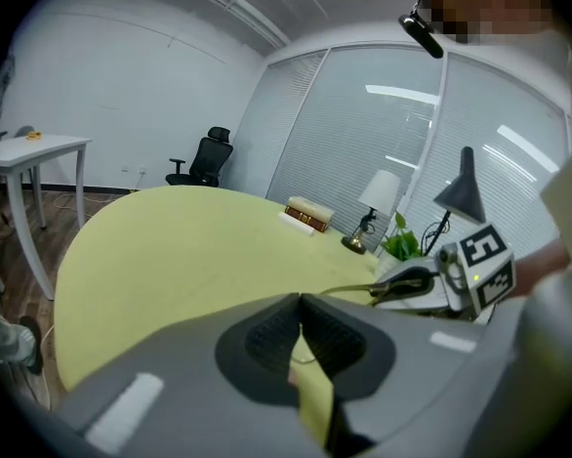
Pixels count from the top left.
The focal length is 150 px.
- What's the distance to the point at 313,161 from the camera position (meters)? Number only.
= 1.064
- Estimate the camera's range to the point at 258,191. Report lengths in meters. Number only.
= 1.495
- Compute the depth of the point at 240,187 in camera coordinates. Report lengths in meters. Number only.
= 1.710
